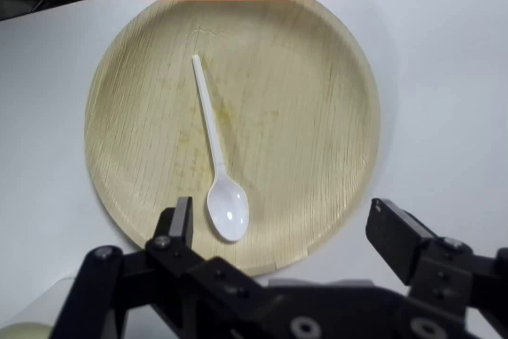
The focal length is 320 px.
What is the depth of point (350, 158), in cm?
29.5
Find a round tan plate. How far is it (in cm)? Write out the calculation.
Location: (288, 71)
Endpoints: (85, 138), (378, 136)
Apparent span = √((378 - 85)² + (138 - 136)²) = 293 px
Real span ≈ 25.4 cm
Distance from the camera = focal length · real span / apparent span = 320 · 25.4 / 293 = 27.7 cm
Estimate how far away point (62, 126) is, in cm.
28.3
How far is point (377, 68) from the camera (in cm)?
29.1
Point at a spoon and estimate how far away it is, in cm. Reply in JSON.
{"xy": [227, 198], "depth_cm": 29.5}
